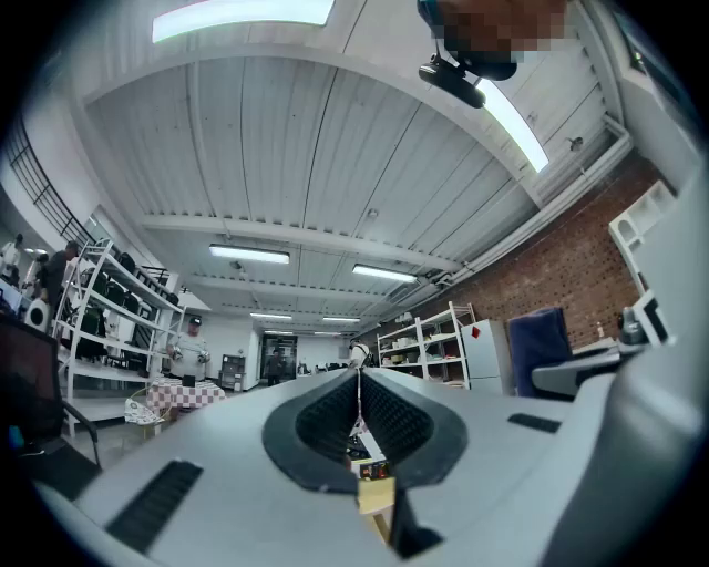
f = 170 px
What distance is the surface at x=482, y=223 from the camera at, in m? 2.194 m
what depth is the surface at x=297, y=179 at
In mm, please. 1576 mm
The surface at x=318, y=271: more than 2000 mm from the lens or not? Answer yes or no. yes
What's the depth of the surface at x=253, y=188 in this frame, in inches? 62.1 in
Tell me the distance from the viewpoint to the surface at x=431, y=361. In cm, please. 297.4 cm
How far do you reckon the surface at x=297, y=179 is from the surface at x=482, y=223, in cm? 271.1 cm
